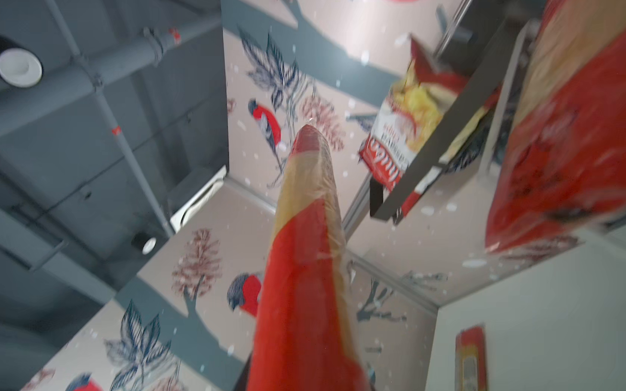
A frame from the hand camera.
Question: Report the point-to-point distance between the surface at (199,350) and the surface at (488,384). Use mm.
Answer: About 734 millimeters.

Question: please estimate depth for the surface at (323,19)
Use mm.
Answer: About 531 millimeters.

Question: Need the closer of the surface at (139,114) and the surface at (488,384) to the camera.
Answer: The surface at (488,384).

